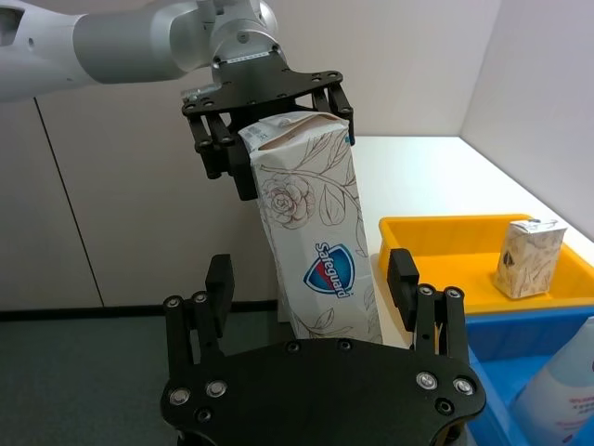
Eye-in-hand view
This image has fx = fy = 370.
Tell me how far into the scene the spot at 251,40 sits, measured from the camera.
The camera is 11in from the spot at 251,40.

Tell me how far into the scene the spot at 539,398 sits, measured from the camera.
The camera is 11in from the spot at 539,398.

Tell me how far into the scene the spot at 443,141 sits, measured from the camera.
The camera is 36in from the spot at 443,141.

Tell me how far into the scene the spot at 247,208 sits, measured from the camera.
The camera is 41in from the spot at 247,208.

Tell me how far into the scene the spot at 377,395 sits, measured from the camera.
The camera is 4in from the spot at 377,395.

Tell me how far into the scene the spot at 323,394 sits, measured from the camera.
The camera is 4in from the spot at 323,394.

